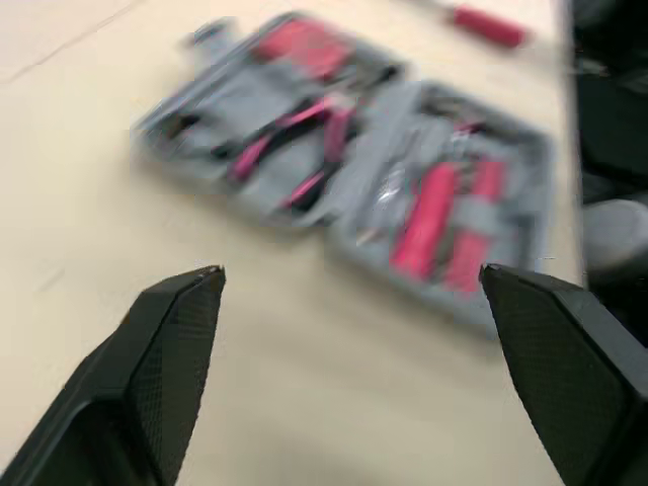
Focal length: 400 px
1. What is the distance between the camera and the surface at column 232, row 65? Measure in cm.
Close to 27.9cm.
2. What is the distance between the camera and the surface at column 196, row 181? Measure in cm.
Close to 22.3cm.
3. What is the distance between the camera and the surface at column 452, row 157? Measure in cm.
Close to 27.6cm.
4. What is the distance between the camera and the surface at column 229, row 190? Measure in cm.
Close to 21.5cm.
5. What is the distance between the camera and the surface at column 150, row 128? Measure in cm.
Close to 22.6cm.
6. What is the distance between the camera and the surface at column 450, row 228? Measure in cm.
Close to 23.6cm.
